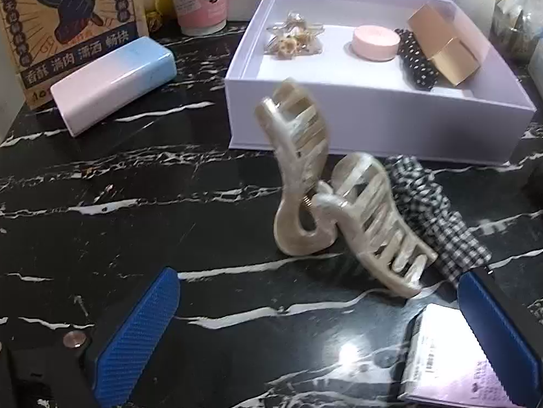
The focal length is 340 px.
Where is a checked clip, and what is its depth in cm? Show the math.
Location: (432, 215)
Endpoints: (412, 230), (450, 202)
Apparent size = sqrt((450 - 412)**2 + (230 - 202)**2) = 47 px
Actual size ~ 2.7 cm
Depth = focal length * actual size / apparent size = 340 * 2.7 / 47 = 19.5 cm
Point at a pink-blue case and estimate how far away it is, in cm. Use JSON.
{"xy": [115, 84], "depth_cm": 24.8}
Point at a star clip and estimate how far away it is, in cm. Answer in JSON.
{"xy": [295, 39], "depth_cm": 31.4}
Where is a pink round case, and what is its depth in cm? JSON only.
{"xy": [373, 42], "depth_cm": 32.0}
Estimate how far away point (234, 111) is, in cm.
22.0
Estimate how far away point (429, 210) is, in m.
0.180
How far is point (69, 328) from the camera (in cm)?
14.0
